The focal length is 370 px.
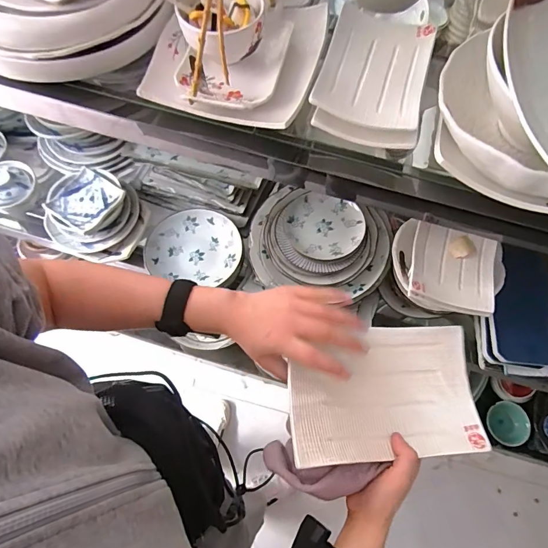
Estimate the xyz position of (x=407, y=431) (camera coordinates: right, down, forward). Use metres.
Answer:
(0.147, 0.173, 0.376)

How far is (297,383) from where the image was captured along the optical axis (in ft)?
1.212

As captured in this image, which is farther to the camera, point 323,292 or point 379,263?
point 379,263

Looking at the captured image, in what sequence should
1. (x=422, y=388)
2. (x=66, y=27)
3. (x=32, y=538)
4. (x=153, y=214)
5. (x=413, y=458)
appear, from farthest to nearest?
(x=153, y=214)
(x=66, y=27)
(x=422, y=388)
(x=413, y=458)
(x=32, y=538)

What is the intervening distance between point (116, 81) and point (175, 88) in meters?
0.135

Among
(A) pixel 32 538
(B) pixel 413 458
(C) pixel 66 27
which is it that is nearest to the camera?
(A) pixel 32 538

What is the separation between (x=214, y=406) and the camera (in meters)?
1.339

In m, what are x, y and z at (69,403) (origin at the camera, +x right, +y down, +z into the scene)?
(-0.145, 0.094, 0.269)

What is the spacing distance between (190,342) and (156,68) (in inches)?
33.02

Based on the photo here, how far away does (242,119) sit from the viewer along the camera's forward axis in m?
0.539

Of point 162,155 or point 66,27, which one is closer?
point 66,27

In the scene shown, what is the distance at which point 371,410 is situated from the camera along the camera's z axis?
38.2 centimetres

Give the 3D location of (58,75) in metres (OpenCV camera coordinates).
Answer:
(-0.307, -0.282, 0.598)

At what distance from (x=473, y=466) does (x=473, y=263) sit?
99.3 centimetres

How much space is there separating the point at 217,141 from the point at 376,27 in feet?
0.973

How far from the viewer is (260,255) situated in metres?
0.754

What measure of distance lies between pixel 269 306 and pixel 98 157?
0.759 meters

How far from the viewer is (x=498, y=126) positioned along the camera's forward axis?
20.86 inches

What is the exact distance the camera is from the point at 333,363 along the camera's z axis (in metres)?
0.344

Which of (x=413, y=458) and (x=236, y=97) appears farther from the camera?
(x=236, y=97)

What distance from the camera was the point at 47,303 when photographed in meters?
0.379

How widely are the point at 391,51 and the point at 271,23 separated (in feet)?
0.622

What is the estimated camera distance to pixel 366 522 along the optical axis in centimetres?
34.1
